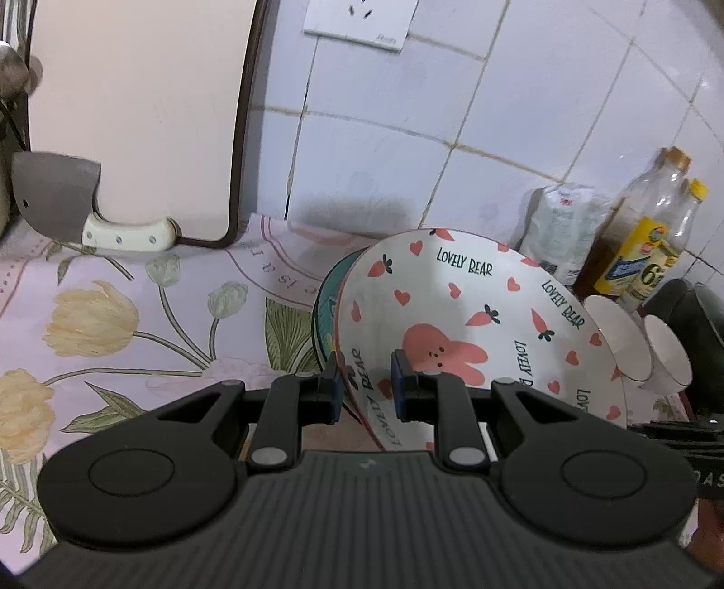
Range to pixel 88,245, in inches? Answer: Depth: 10.0 inches.
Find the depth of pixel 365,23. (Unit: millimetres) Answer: 221 millimetres from the camera.
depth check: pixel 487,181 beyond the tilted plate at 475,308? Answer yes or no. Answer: Yes
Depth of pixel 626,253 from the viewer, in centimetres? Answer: It's about 33.6 centimetres away.
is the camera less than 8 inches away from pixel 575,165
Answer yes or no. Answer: No
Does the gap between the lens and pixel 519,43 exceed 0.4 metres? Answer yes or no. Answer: No
